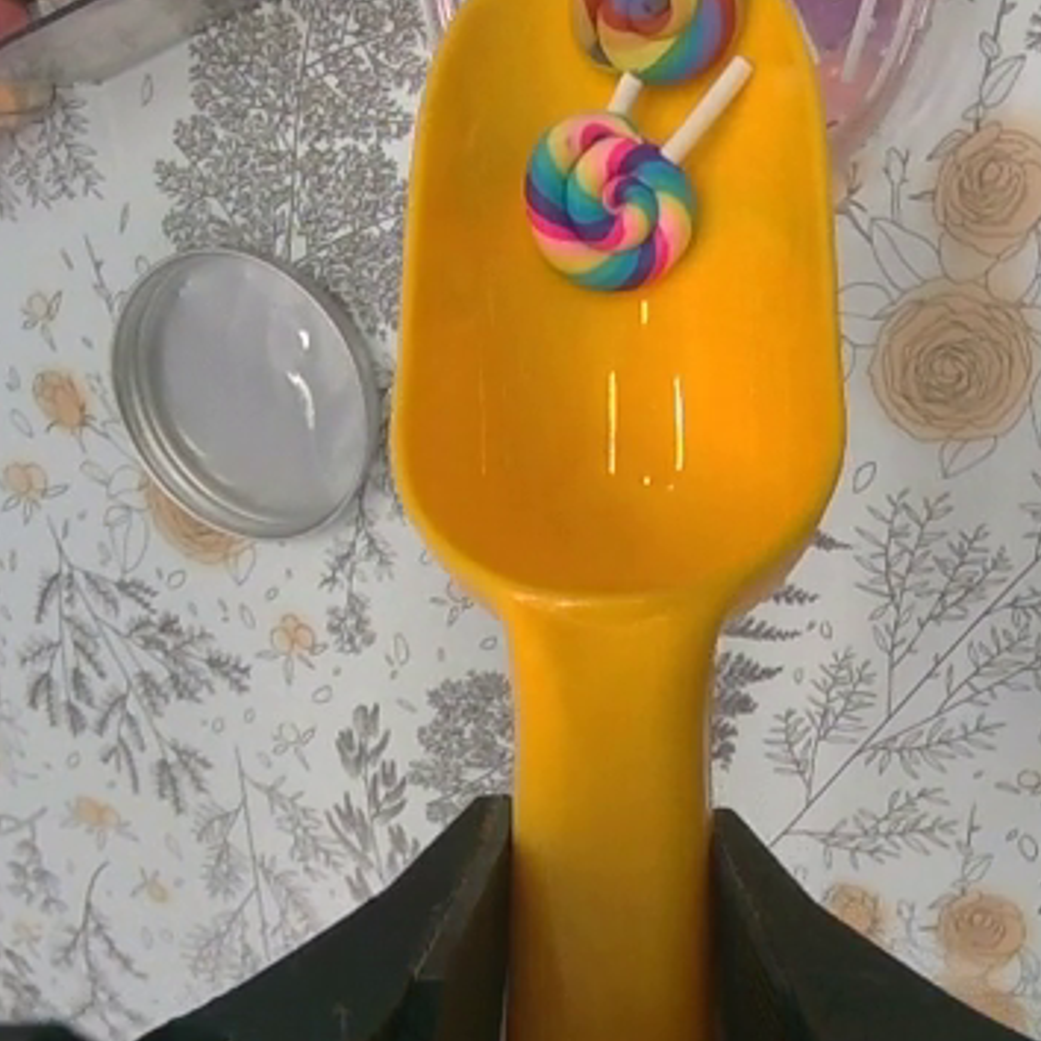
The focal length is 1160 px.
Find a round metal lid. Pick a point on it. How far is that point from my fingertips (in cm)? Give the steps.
Where the fingertips would meet: pixel (604, 818), depth ≈ 14.9 cm
Round metal lid: pixel (242, 380), depth ≈ 34.9 cm
Ahead = object depth - fingertip depth = 34.9 - 14.9 = 20.0 cm
Right of the fingertips ≈ -11.2 cm
Down from the fingertips ≈ -10.8 cm
Straight-line distance = √(ahead² + right² + down²) = √(20.0² + (-11.2)² + (-10.8)²) = 25.3 cm
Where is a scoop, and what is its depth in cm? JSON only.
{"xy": [616, 460], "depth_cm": 16.1}
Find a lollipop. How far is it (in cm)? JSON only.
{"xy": [610, 195], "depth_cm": 16.9}
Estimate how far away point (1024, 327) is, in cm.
27.8
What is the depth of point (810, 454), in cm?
14.7
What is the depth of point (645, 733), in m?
0.13
